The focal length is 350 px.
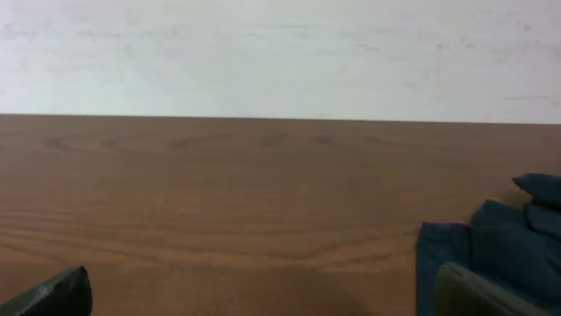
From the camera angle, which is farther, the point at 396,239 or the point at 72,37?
the point at 72,37

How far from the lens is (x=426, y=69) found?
0.571 m

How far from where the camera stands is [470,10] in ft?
1.742

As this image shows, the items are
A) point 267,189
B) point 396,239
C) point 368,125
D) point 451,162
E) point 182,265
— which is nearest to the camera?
point 182,265

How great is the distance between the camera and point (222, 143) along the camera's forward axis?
0.524 meters

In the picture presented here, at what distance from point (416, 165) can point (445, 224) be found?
143 millimetres

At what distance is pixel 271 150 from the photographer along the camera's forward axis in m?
0.513

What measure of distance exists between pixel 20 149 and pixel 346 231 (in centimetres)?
47.6

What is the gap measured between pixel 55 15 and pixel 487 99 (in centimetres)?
70.2

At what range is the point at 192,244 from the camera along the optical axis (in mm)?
341

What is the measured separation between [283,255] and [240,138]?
0.249 m

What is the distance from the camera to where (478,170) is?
483 mm

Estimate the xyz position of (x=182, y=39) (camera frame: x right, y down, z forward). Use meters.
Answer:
(-0.152, -0.183, 0.536)

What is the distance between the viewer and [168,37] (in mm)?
534

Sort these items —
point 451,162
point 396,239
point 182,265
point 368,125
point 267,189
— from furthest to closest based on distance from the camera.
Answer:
point 368,125 > point 451,162 > point 267,189 > point 396,239 > point 182,265

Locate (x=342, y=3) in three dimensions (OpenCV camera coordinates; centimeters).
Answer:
(9.0, -22.5, 52.0)

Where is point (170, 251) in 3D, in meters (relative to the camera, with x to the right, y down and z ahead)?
(-0.107, 0.091, 0.331)

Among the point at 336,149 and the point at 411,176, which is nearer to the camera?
the point at 411,176

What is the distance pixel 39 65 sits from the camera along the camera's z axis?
1.814ft

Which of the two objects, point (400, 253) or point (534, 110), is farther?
point (534, 110)

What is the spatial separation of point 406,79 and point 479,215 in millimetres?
275

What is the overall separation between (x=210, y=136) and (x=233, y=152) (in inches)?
2.52

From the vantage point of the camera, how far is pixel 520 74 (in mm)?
580
